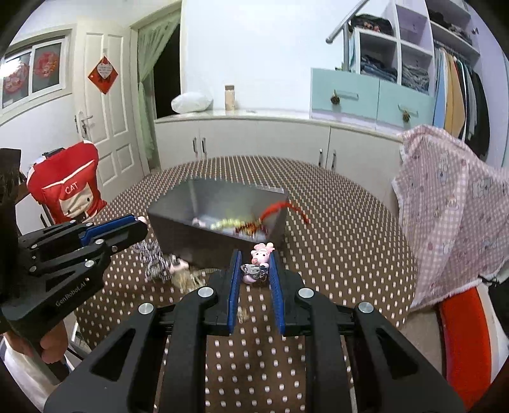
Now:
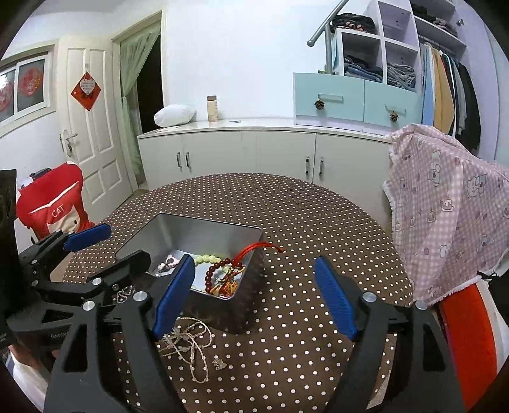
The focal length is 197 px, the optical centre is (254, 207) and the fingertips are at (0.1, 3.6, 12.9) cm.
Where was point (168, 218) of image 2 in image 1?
[198, 184]
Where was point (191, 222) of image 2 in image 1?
[220, 188]
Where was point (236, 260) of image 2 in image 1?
[259, 222]
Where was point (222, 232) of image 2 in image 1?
[246, 199]
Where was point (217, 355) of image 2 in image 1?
[241, 307]
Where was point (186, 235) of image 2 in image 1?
[213, 201]
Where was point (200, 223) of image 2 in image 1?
[229, 187]
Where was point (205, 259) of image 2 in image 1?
[230, 223]
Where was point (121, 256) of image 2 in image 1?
[151, 214]
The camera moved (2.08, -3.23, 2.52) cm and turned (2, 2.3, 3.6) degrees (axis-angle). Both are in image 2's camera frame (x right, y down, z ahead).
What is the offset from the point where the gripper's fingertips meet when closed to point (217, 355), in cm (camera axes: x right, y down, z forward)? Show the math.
In image 1: (241, 307)
Lens distortion: too large to triangulate
Depth ≈ 14.2 cm
Right of the camera ≈ -3.4 cm
Down from the camera ≈ 13.7 cm
Offset = (right, down, depth) − fingertips = (-3.4, 13.7, 14.2) − (0.1, 3.6, 12.9) = (-3.5, 10.1, 1.3) cm
Between the fingers? no
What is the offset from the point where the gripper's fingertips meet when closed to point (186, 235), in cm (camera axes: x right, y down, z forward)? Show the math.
In image 1: (213, 201)
Lens distortion: too large to triangulate
Depth ≈ 24.3 cm
Right of the camera ≈ -8.8 cm
Down from the camera ≈ 3.7 cm
Offset = (right, down, depth) − fingertips = (-8.8, 3.7, 24.3) − (0.1, 3.6, 12.9) = (-8.9, 0.1, 11.4) cm
Between the fingers? no
